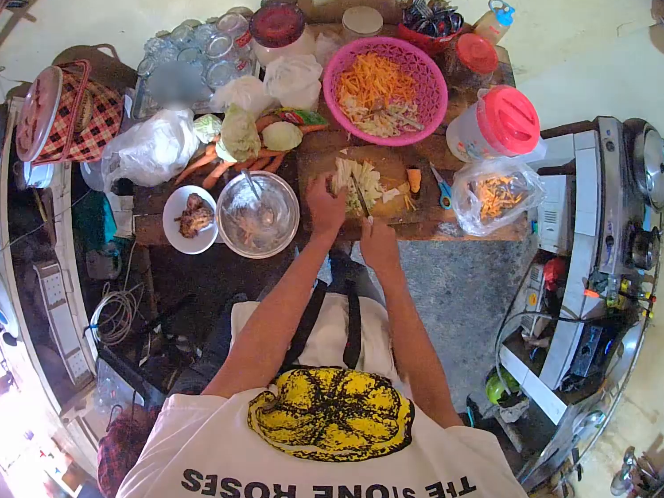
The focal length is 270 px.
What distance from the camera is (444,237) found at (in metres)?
0.612

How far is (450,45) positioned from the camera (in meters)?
0.445

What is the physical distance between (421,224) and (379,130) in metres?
0.233

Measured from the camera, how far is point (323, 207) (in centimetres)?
53.1

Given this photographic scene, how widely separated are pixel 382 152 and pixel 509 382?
163.4 centimetres

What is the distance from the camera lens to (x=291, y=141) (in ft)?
1.720

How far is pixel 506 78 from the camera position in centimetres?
53.4

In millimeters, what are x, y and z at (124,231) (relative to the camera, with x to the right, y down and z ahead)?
(-1079, -88, 1117)

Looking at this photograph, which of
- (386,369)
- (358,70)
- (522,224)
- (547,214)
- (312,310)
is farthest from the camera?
(547,214)

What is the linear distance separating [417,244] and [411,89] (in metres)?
0.903

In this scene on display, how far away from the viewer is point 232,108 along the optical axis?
0.460m

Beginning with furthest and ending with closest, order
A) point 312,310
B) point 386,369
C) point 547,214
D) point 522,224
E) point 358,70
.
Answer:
point 547,214 → point 522,224 → point 358,70 → point 312,310 → point 386,369

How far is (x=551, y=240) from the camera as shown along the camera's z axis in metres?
1.198

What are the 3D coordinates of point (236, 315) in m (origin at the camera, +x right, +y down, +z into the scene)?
(-0.184, 0.130, 0.497)

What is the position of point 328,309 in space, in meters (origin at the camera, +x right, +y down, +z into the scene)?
(-0.007, 0.106, 0.475)

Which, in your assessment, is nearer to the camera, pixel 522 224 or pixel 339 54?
pixel 339 54

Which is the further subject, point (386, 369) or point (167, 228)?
point (167, 228)

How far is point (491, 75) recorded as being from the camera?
45.7 centimetres

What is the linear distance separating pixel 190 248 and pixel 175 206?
106 millimetres

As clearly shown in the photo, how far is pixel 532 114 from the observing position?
0.341 meters

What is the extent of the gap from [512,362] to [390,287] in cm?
147.3

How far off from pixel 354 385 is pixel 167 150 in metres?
0.546
